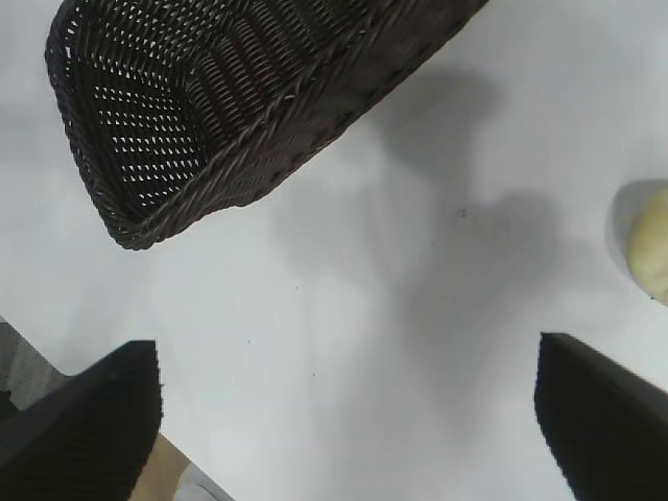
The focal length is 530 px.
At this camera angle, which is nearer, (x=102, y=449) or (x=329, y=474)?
(x=102, y=449)

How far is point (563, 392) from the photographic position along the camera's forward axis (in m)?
0.108

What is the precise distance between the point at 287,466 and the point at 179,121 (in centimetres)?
24.5

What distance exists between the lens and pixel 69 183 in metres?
0.477

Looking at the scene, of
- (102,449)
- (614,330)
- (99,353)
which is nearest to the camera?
(102,449)

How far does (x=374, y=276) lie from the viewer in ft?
1.045

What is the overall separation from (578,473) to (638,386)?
2.3 centimetres

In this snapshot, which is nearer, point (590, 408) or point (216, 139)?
point (590, 408)

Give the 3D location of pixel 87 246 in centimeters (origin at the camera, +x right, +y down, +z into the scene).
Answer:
(-21.3, 0.6, 45.8)

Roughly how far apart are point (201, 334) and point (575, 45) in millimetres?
297

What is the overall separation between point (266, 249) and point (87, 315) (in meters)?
0.203

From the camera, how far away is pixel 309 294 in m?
0.341

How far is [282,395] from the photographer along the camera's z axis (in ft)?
1.154

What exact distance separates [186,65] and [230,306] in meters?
0.175

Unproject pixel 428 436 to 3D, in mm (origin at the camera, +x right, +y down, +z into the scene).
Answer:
(51, 111, 302)

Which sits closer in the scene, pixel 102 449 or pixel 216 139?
pixel 102 449

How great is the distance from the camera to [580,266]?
26.4cm

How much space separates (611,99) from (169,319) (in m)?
0.322

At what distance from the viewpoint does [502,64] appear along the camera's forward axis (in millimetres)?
283

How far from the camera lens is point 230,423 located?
376 millimetres

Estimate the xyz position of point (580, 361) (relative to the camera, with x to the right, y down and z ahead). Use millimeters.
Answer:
(46, 23, 101)

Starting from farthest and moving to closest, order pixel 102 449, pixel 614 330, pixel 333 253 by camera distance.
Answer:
pixel 333 253, pixel 614 330, pixel 102 449

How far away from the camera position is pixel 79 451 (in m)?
0.090
